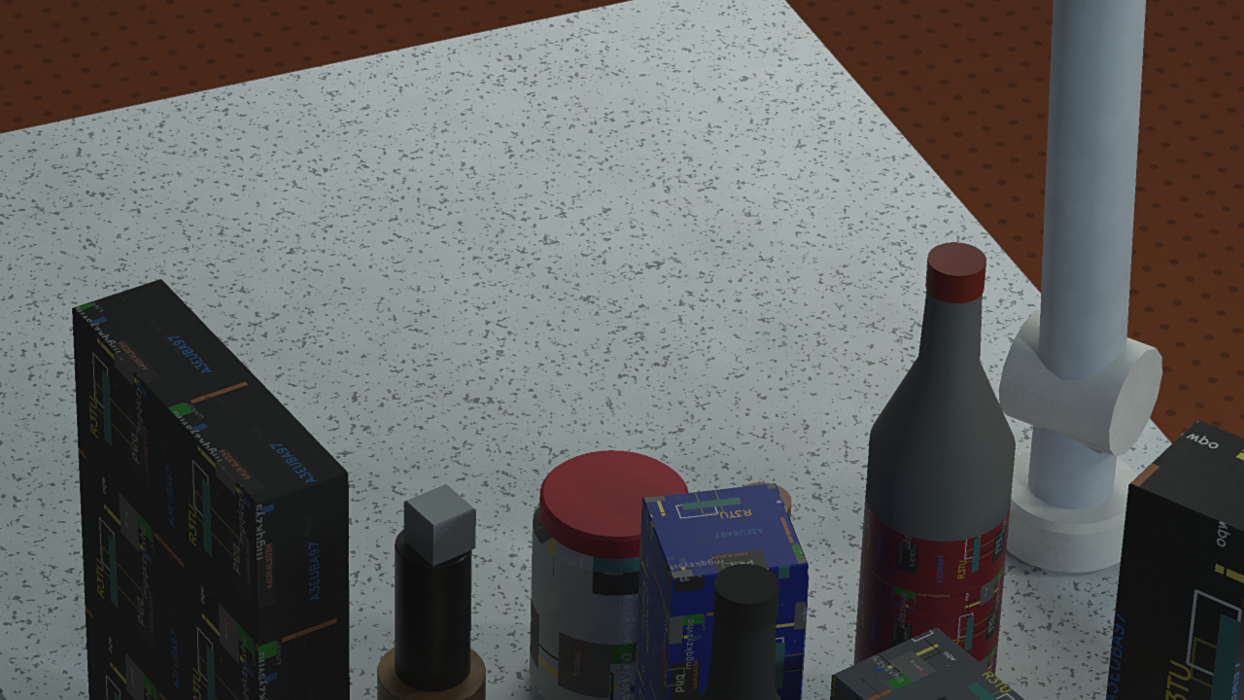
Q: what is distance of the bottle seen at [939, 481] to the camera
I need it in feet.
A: 8.6
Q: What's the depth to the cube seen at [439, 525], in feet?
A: 8.6
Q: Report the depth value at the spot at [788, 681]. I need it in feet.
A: 8.4
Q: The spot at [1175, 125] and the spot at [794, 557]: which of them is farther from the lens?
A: spot at [1175, 125]
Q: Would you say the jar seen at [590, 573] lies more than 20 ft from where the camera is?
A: no
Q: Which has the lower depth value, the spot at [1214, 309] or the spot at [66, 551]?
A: spot at [66, 551]
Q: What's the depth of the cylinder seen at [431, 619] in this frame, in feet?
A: 8.7
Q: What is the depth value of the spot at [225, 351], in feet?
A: 8.3
